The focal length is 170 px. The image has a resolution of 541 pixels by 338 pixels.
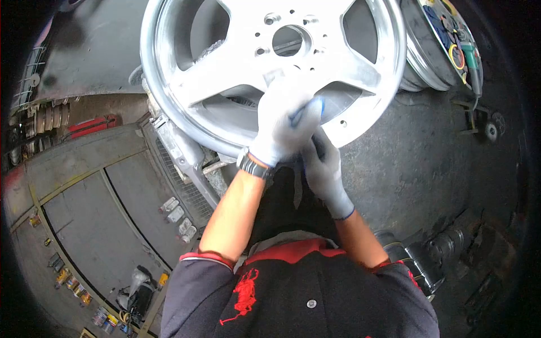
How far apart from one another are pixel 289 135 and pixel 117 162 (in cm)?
133.2

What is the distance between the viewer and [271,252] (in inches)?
12.29

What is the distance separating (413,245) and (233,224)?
2147 millimetres

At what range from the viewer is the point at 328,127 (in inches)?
15.83

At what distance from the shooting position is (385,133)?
3.439 feet

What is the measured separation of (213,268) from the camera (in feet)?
0.796

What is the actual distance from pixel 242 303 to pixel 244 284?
0.037 m

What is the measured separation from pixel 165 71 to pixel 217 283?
14.55 inches

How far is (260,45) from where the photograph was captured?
0.865ft

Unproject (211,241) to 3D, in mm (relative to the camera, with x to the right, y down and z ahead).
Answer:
(-103, 129, 294)

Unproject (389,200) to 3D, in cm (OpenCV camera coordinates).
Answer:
(107.2, 24.1, 121.4)

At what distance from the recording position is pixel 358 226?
29.3cm

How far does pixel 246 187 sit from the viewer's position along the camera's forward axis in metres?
0.292

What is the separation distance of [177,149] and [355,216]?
0.477 metres

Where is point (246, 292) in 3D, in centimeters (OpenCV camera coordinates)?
(-2.8, 16.8, 20.0)

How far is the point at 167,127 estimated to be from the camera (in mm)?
414

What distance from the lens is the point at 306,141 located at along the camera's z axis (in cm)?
23.6

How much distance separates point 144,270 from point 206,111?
1.117m
